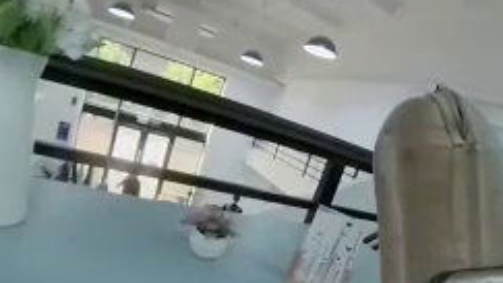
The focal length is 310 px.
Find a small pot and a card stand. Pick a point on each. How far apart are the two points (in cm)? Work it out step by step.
Small pot: pixel (214, 244), depth ≈ 47.6 cm
Card stand: pixel (328, 259), depth ≈ 50.3 cm
Gap across the image ≈ 18.4 cm
Depth gap = 50.3 - 47.6 = 2.7 cm
Straight-line distance = sqrt(gap across the image^2 + depth gap^2) = sqrt(18.4^2 + 2.7^2) = 18.6 cm
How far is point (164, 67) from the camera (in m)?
5.96
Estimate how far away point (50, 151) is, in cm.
64.3
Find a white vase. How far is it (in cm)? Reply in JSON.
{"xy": [1, 155], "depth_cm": 32.4}
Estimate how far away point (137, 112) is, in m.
5.99
